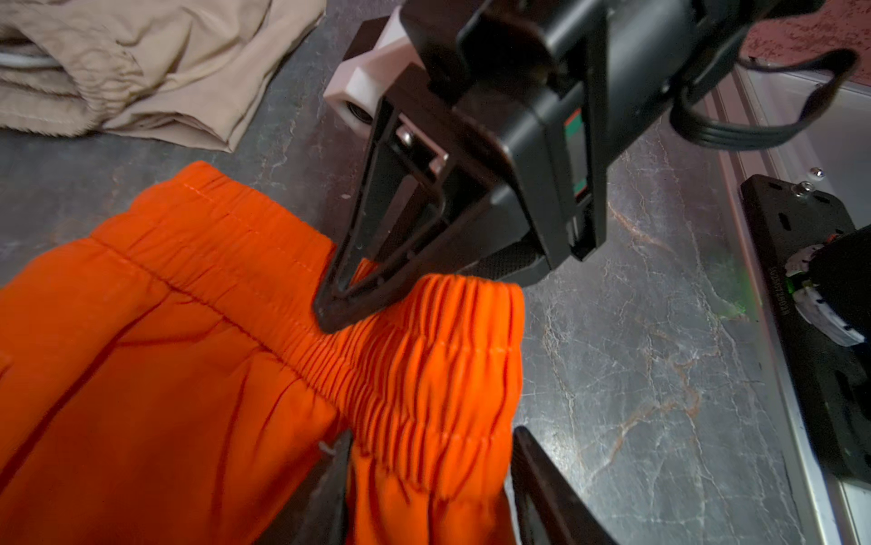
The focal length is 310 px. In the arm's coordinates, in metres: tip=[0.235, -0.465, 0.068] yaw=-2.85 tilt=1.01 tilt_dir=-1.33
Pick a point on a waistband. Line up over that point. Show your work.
Waistband: pixel (400, 339)
Spot straight below the gripper: (429, 447)
Error right in the image ≈ -0.011 m
Error up in the image ≈ 0.024 m
Image right, in the arm's axes = (cos(yaw), sin(yaw)) = (cos(-2.85), sin(-2.85)) = (-0.958, -0.287)
Image up, in the arm's axes = (-sin(yaw), cos(yaw)) = (0.287, -0.958)
Move = error right × image right + error up × image up = -0.011 × (-0.958, -0.287) + 0.024 × (0.287, -0.958) = (0.017, -0.020) m
Target = tip + move = (0.235, -0.465) + (0.017, -0.020) = (0.252, -0.485) m
Length of the move = √(0.017² + (-0.020)²) = 0.026 m
Lined up to begin with (within 0.02 m)? 0.026 ≥ 0.02, so no
